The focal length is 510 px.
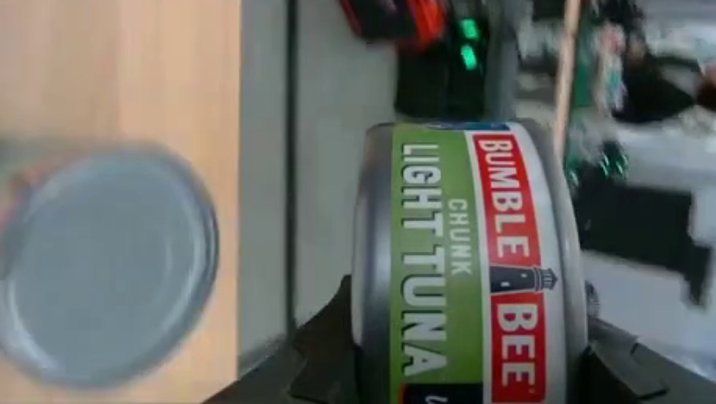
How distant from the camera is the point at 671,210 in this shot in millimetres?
2826

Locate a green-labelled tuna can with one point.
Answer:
(472, 306)

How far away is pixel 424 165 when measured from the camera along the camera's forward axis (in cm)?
9.2

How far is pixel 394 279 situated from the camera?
0.08 m

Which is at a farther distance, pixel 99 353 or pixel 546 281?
pixel 99 353

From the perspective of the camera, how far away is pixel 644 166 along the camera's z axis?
324.0 centimetres

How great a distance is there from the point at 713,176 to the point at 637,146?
496mm

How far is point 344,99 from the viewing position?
2252 mm

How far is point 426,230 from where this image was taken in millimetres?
83

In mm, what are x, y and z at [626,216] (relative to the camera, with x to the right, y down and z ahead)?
(1624, 89, 2936)

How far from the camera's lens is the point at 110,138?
24.0 cm

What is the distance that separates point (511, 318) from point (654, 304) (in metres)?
3.86

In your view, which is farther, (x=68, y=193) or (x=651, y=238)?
(x=651, y=238)

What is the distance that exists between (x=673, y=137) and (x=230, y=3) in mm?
3555

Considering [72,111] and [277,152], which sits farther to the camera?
[277,152]

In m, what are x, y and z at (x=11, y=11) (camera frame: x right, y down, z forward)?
(-0.127, -0.070, 0.198)

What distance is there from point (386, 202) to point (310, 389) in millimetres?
35

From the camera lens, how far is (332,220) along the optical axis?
7.554 feet
